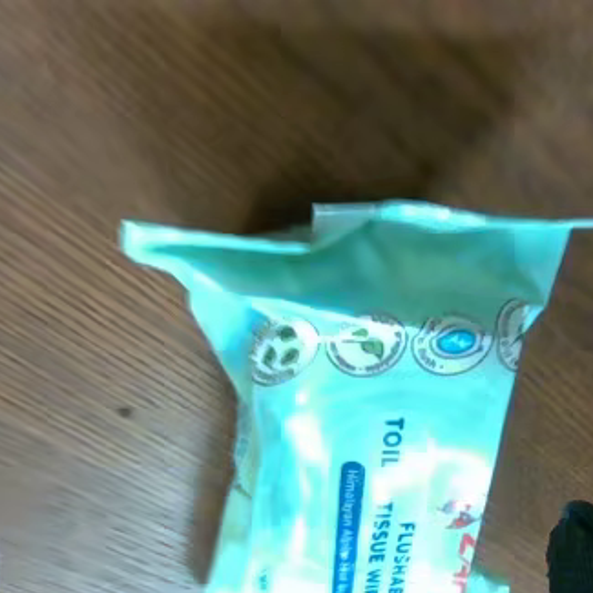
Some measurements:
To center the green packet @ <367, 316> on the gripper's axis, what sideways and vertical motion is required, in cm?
Right: 1.5 centimetres; up: 2.9 centimetres.
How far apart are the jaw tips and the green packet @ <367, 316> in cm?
4.0 centimetres.
